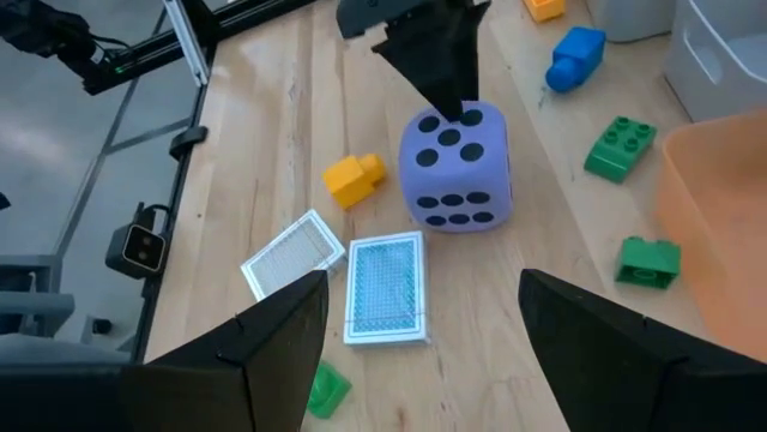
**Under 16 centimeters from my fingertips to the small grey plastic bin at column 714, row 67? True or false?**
false

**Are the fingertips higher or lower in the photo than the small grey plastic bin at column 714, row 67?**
lower

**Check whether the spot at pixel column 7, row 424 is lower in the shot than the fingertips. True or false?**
true

